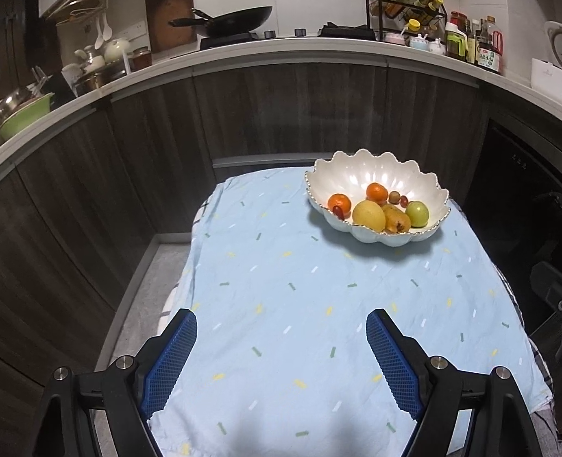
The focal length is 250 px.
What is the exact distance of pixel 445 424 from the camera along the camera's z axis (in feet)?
0.130

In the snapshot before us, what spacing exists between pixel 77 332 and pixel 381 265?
0.881 metres

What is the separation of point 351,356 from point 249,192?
1.336 ft

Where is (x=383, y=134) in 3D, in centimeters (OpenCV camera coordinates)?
(33.9, -31.8, 74.1)

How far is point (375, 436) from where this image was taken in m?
0.188

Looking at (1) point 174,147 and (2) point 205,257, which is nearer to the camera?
(2) point 205,257

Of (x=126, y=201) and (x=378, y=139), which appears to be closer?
(x=378, y=139)

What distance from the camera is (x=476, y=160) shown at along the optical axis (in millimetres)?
699

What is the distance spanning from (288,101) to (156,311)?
0.916m

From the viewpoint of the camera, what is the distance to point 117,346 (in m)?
0.745

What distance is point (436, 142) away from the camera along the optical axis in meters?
0.726

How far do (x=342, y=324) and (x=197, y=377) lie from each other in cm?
20.2

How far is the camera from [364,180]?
545mm

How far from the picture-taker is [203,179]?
0.903 metres

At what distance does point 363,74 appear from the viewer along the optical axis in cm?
61.6

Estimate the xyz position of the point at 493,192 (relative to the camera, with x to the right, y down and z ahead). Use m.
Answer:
(0.733, -0.140, 0.627)

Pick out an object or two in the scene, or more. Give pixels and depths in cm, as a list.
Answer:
- white scalloped bowl (349, 172): 54.4 cm
- green apple (417, 213): 40.9 cm
- light blue cloth (305, 314): 32.6 cm
- white kitchen counter (284, 50): 57.2 cm
- brownish pear (396, 219): 40.0 cm
- yellow round fruit (368, 215): 39.9 cm

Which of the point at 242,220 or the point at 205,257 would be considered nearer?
the point at 205,257
